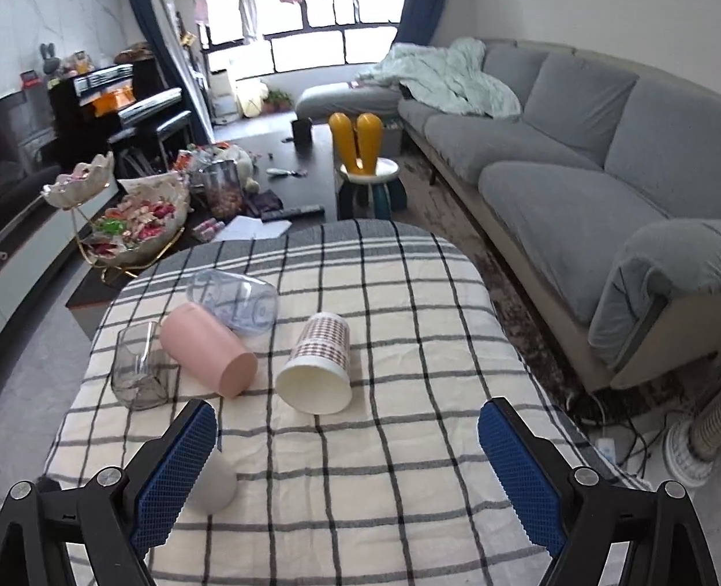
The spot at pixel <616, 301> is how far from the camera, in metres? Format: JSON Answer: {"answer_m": 0.513}
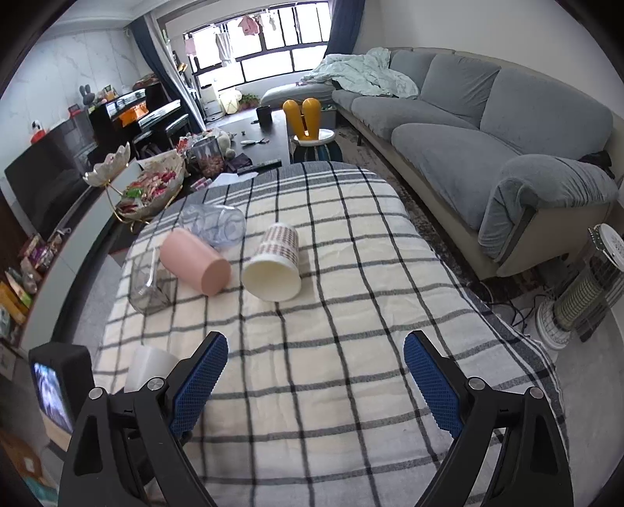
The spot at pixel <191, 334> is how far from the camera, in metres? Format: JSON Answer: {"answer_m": 0.288}
